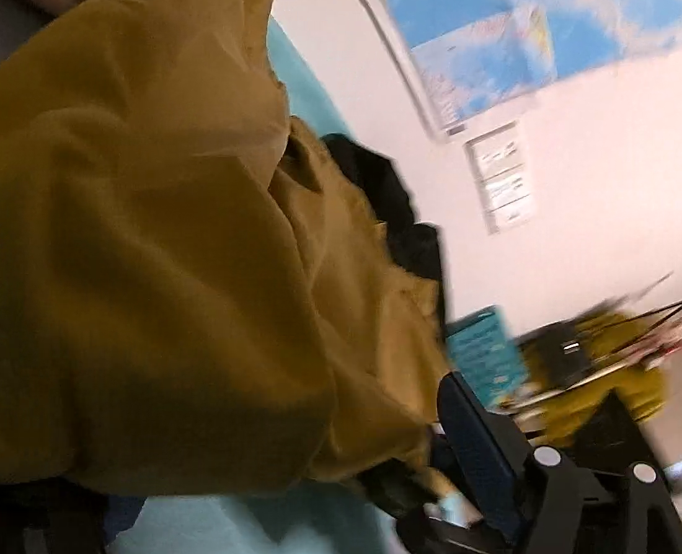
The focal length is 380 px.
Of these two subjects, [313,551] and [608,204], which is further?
[608,204]

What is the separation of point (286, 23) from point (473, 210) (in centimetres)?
44.8

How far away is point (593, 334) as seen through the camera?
3.722 ft

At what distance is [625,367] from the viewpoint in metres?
1.012

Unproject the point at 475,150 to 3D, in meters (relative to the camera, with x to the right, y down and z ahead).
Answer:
(0.207, -0.190, 0.533)

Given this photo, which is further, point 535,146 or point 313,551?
point 535,146

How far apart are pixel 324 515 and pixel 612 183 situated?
802 mm

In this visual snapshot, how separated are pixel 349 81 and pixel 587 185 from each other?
1.733 ft

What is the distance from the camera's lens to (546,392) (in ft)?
3.660

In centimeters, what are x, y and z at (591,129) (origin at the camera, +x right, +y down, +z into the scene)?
(43.3, -24.8, 51.1)

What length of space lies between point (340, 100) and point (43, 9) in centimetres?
37.4

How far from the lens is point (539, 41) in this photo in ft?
1.249

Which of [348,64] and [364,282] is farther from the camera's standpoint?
[348,64]

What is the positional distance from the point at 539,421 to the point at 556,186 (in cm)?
82.7

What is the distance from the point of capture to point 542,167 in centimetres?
57.5

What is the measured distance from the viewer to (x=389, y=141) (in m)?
0.500

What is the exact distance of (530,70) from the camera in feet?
1.378

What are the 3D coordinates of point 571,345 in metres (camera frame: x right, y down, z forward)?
(0.794, 0.230, 1.114)

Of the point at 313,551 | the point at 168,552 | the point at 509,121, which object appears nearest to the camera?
the point at 168,552

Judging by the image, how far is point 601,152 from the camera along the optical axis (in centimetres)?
55.5

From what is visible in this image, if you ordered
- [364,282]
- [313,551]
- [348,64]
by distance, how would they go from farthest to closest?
[348,64] → [364,282] → [313,551]

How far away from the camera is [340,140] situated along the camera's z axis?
452 millimetres

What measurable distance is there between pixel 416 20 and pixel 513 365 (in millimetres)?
827
